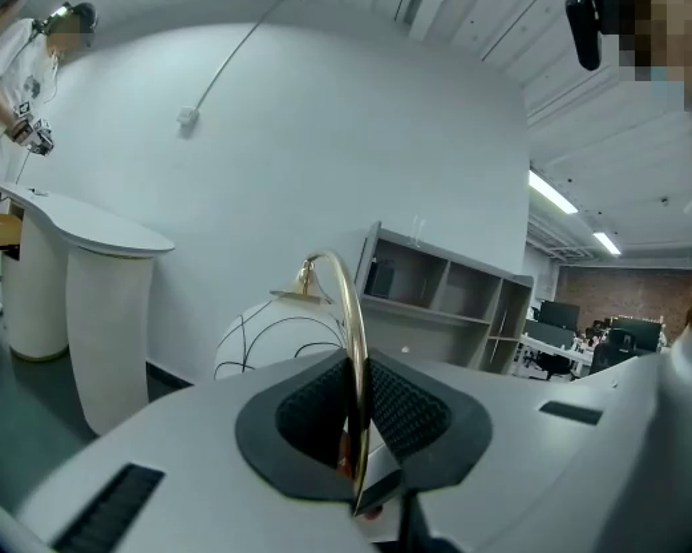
- the globe near [266, 340] / the gold stem near [355, 356] distance: 0.076m.
- the spot at pixel [312, 205] / the spot at pixel [226, 95] distance: 0.765m.
- the spot at pixel [444, 384] / the spot at pixel [461, 302] distance: 0.960m.
- the spot at pixel [450, 105] / the spot at pixel [460, 305] distance: 1.093m.
- depth reading for the globe near [266, 340]: 0.145m.
- lens-to-gold stem near [355, 356] distance: 0.104m.
